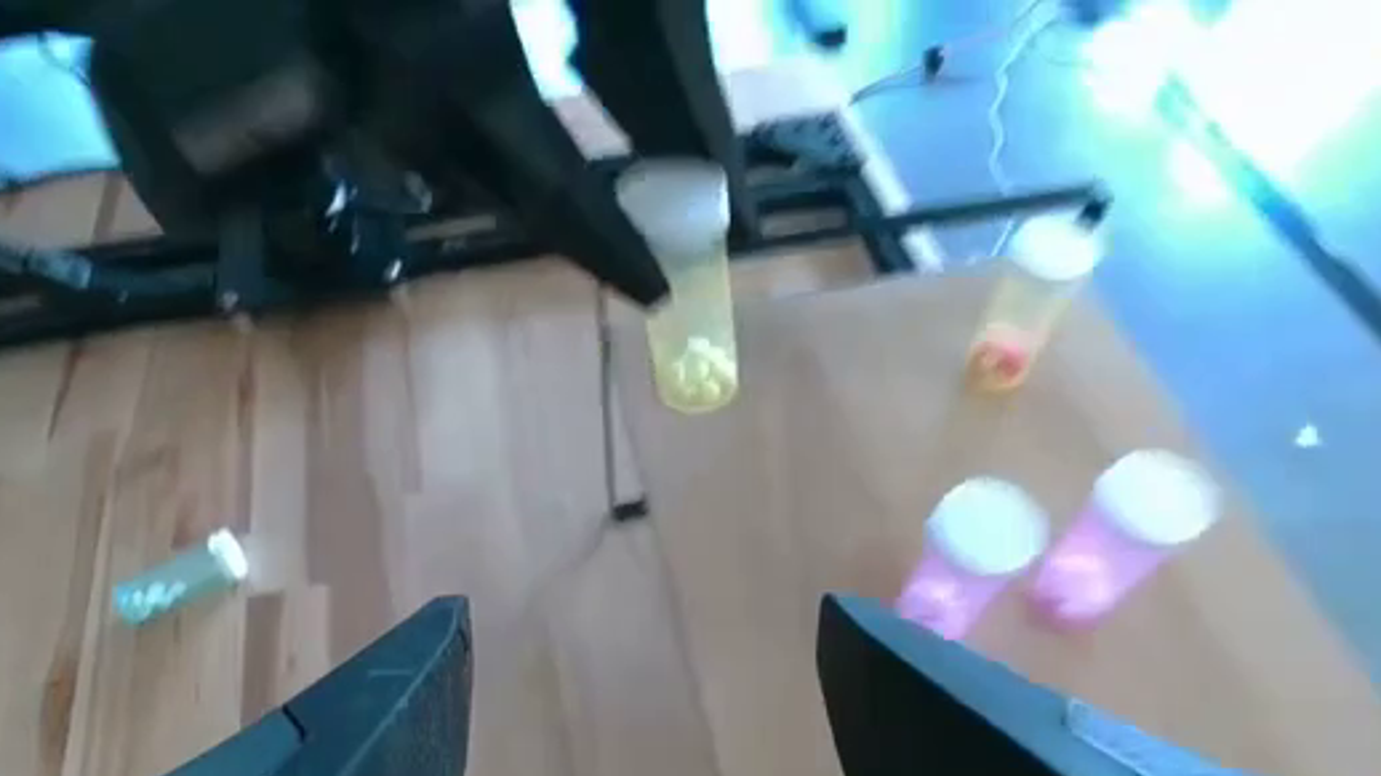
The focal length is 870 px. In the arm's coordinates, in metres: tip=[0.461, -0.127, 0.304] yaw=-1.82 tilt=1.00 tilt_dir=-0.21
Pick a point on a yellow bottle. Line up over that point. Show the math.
Yellow bottle: pixel (675, 196)
Where the gripper would land: below the picture
Gap right in the picture ≈ 0.010 m
Gap up in the picture ≈ 0.107 m
Picture right, in the arm's axes = (cos(yaw), sin(yaw)) = (cos(-1.82), sin(-1.82)) = (-0.247, -0.969)
Picture up, in the arm's axes = (-sin(yaw), cos(yaw)) = (0.969, -0.247)
Move = gap right × picture right + gap up × picture up = 0.010 × (-0.247, -0.969) + 0.107 × (0.969, -0.247) = (0.101, -0.036) m
Goal = tip + move = (0.461, -0.127) + (0.101, -0.036) = (0.562, -0.163) m
Length of the move = √(0.101² + (-0.036)²) = 0.107 m
Lined up before the move (within 0.02 m)? 0.107 ≥ 0.02, so no
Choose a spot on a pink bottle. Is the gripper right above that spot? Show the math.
Pink bottle: pixel (990, 518)
Where the gripper would land: below the picture
Gap right in the picture ≈ 0.091 m
Gap up in the picture ≈ 0.076 m
Picture right, in the arm's axes = (cos(yaw), sin(yaw)) = (cos(-1.82), sin(-1.82)) = (-0.247, -0.969)
Picture up, in the arm's axes = (-sin(yaw), cos(yaw)) = (0.969, -0.247)
Move = gap right × picture right + gap up × picture up = 0.091 × (-0.247, -0.969) + 0.076 × (0.969, -0.247) = (0.051, -0.107) m
Goal = tip + move = (0.461, -0.127) + (0.051, -0.107) = (0.512, -0.234) m
Length of the move = √(0.051² + (-0.107)²) = 0.119 m
Lined up (within 0.02 m)? 0.119 ≥ 0.02, so no
